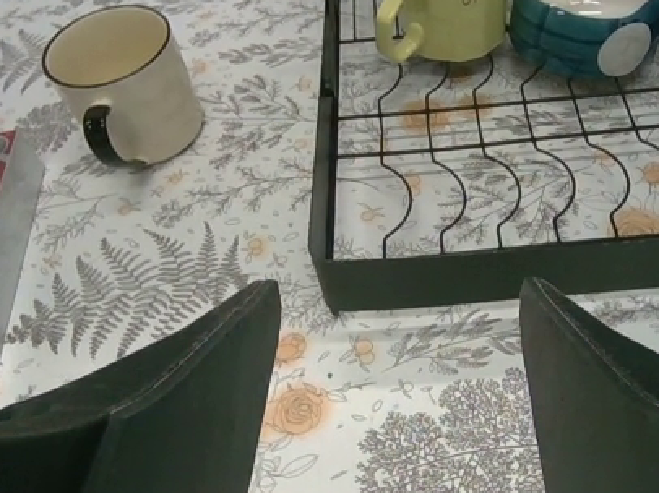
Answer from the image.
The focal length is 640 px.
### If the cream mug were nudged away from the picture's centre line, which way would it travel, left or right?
left

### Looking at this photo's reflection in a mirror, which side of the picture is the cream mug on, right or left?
right

